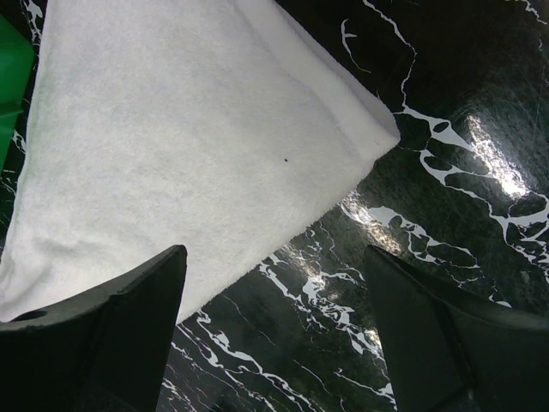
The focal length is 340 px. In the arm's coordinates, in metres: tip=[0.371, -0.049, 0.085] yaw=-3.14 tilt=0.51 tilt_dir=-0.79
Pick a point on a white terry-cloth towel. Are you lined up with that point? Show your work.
White terry-cloth towel: pixel (190, 124)
Spot straight below the gripper: (315, 191)
Offset right in the picture ≈ -0.084 m
Offset up in the picture ≈ 0.033 m
Picture right, in the arm's axes = (cos(yaw), sin(yaw)) = (cos(-3.14), sin(-3.14)) = (-1.000, -0.002)
Picture up, in the arm's axes = (-sin(yaw), cos(yaw)) = (0.002, -1.000)
Move = offset right * picture right + offset up * picture up = -0.084 * (-1.000, -0.002) + 0.033 * (0.002, -1.000) = (0.084, -0.033) m
Goal = tip + move = (0.371, -0.049) + (0.084, -0.033) = (0.455, -0.082) m
Distance to move = sqrt(0.084^2 + (-0.033)^2) = 0.090 m
Lined up (within 0.02 m)? 0.090 >= 0.02, so no
